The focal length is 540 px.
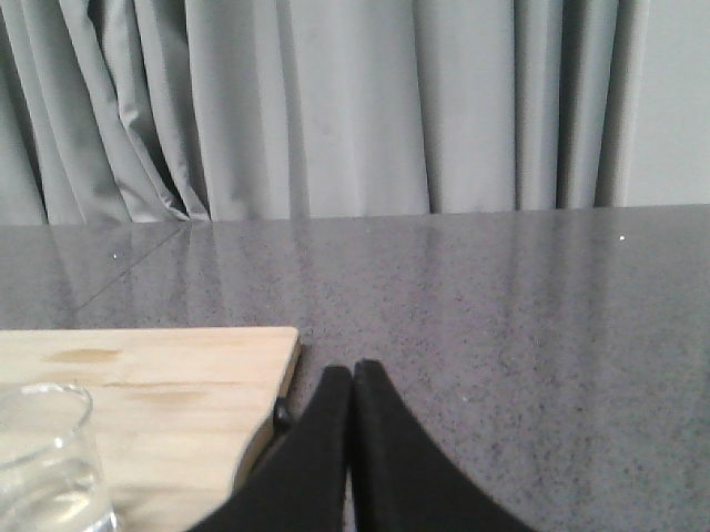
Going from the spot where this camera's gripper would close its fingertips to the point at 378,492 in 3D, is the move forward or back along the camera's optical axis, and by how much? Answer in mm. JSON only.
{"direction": "back", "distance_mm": 47}

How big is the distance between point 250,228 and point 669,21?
548 mm

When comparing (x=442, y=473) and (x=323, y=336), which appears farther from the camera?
(x=323, y=336)

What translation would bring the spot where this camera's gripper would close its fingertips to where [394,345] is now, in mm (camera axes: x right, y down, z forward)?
(25, 35, 278)

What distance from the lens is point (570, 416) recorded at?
31.0 cm

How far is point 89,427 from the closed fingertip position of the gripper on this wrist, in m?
0.138

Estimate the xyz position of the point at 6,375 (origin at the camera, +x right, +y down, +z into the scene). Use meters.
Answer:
(-0.226, 0.078, 0.351)

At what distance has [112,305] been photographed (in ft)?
1.606

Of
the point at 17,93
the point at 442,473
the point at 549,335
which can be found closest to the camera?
the point at 442,473

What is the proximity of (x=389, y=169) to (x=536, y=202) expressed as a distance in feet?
0.638

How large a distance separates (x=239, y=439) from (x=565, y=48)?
599mm

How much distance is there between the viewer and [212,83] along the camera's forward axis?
2.207 ft

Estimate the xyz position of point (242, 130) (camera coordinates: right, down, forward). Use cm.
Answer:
(-15.2, -16.2, 71.0)

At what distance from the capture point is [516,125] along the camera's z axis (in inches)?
26.75

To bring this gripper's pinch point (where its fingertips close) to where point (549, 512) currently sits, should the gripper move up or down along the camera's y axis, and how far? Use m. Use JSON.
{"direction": "down", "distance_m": 0.085}

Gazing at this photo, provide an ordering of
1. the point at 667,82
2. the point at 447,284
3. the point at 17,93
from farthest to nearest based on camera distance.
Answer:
the point at 17,93, the point at 667,82, the point at 447,284

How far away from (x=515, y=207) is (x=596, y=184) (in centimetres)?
10.8

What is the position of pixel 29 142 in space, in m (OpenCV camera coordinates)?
(-0.447, -0.152, 0.743)

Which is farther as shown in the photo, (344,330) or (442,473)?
(344,330)

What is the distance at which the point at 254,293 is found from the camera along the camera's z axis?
50.0cm

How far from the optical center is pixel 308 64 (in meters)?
0.704

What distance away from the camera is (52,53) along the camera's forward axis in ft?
2.190

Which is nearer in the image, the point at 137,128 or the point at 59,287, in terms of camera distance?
the point at 59,287

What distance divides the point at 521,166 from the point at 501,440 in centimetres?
47.4

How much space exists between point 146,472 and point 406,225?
1.518 feet

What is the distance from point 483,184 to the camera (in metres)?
0.704

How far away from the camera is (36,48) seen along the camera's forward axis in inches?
25.92
